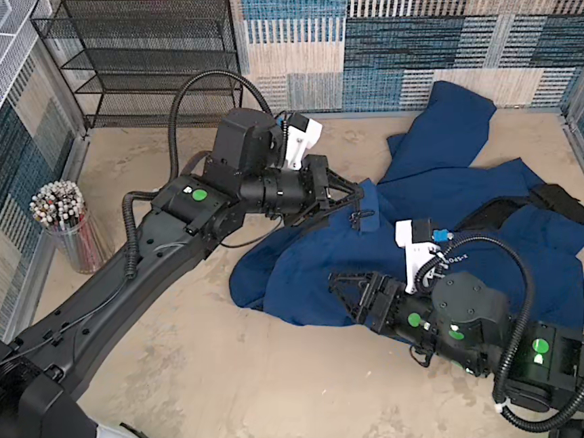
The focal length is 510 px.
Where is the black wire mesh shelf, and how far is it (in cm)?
(133, 50), 111.9 cm
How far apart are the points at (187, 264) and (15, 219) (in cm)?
64.5
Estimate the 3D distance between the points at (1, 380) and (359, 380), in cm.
56.3
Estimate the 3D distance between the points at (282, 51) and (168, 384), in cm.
69.6
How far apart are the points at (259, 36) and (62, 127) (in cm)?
51.4
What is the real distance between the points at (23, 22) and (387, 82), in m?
0.744
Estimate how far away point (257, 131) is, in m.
0.580
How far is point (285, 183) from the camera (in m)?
0.634
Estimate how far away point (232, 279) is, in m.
0.932
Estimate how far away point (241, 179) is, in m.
0.576
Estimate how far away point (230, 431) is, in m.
0.802
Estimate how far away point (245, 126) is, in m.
0.565
